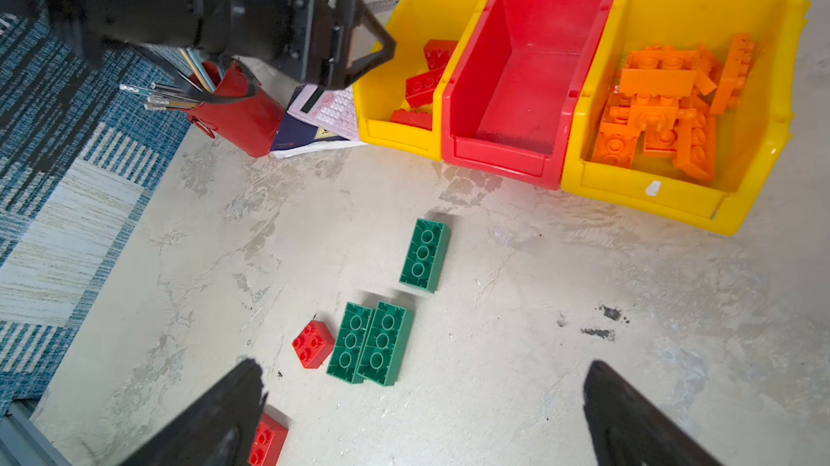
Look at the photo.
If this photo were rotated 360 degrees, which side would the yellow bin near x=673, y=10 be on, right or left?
right
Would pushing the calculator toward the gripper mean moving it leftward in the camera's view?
no
